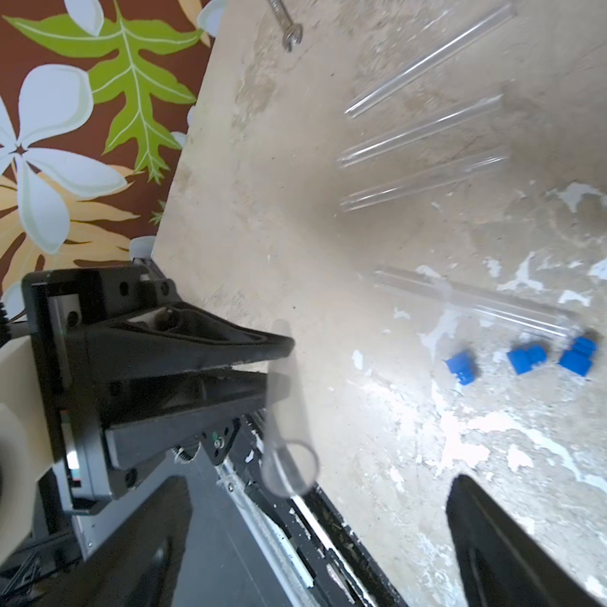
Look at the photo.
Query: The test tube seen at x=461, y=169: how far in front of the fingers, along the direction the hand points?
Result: Approximately 222 mm
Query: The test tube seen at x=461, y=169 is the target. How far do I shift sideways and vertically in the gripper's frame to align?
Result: Right: 112 mm; up: 55 mm
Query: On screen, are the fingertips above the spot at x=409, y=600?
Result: Yes
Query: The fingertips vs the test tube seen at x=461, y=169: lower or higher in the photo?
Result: Lower
